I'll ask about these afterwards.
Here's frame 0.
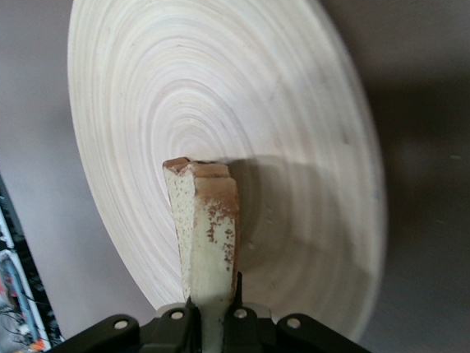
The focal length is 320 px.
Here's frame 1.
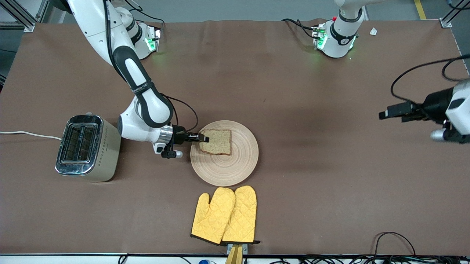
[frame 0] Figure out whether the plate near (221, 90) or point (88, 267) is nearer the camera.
The plate near (221, 90), I think.
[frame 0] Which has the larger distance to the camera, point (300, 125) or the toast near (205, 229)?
Point (300, 125).
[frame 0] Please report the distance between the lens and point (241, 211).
I'd estimate 8.4 inches.
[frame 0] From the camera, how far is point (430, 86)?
Maybe 5.0 inches.
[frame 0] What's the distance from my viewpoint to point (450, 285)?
Looks like 5.7 inches.
